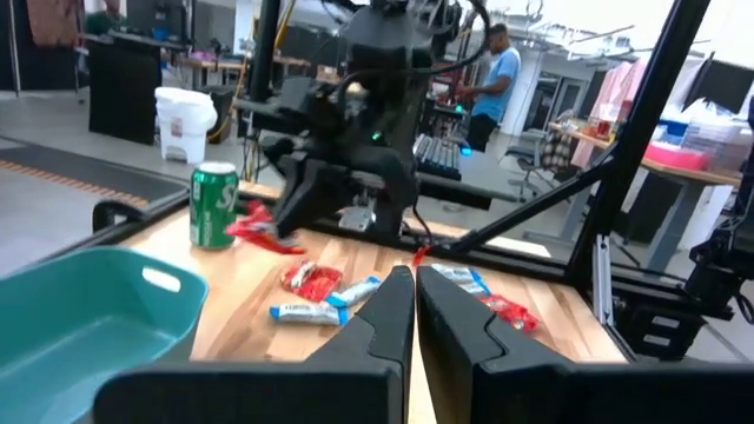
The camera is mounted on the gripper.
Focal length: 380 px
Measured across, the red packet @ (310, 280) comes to 76 mm.
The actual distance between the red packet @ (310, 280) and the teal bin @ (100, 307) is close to 242 mm.
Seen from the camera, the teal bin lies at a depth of 385 mm.
